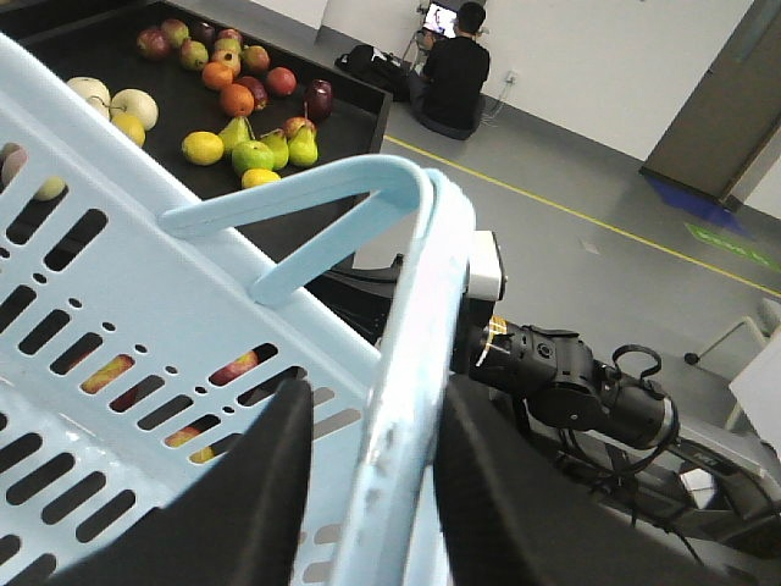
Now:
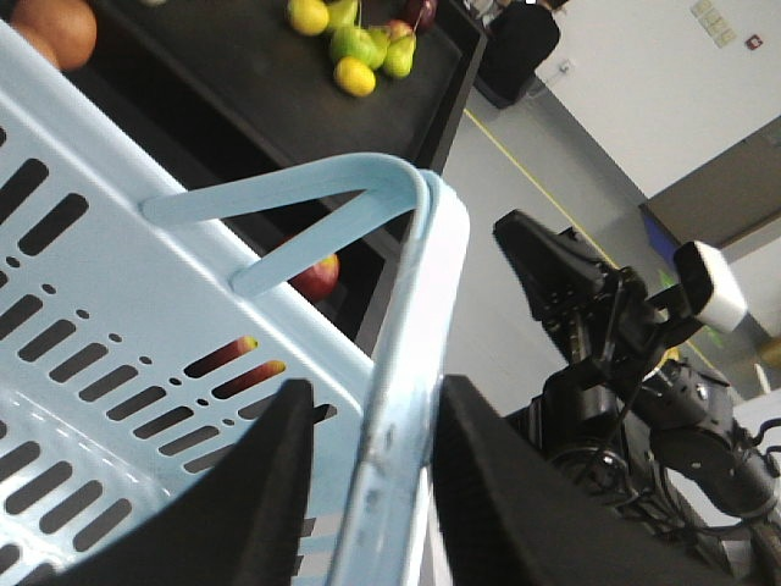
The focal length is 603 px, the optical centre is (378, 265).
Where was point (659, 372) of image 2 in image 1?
[493, 348]
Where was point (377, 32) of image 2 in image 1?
[270, 137]
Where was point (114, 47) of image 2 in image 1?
hidden
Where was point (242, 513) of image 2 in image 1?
on the gripper
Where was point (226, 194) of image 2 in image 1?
moved
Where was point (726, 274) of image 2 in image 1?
[487, 248]
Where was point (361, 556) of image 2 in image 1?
moved
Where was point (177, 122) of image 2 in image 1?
hidden
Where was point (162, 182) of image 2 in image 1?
moved
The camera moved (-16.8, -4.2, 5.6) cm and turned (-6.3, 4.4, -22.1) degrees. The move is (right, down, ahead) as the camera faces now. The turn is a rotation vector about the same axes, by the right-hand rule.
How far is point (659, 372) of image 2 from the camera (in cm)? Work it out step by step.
Match in image 1: (493, 348)
Lens distortion: small
With the camera's turn undone = (493, 348) rotated by (6.3, -4.4, 22.1) degrees = (419, 310)
Parallax in x = 419 − 659 = -240 px
Pixels from centre = 419 − 378 = 41 px
Depth = (focal length × move right − pixels from centre × move ahead) / parallax = (603 × (-16.8) − 41 × 5.6) / (-240) = (-10130.4 − 229.6) / (-240) = -10360 / (-240) = 43.2 cm
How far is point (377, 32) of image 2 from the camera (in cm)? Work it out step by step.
Match in image 1: (270, 137)
Lens distortion: small
With the camera's turn undone = (270, 137) rotated by (6.3, -4.4, 22.1) degrees = (290, 23)
Parallax in x = 290 − 377 = -87 px
Pixels from centre = 290 − 378 = -88 px
Depth = (focal length × move right − pixels from centre × move ahead) / parallax = (603 × (-16.8) − (-88) × 5.6) / (-87) = (-10130.4 − (-492.8)) / (-87) = -9637.6 / (-87) = 110.8 cm
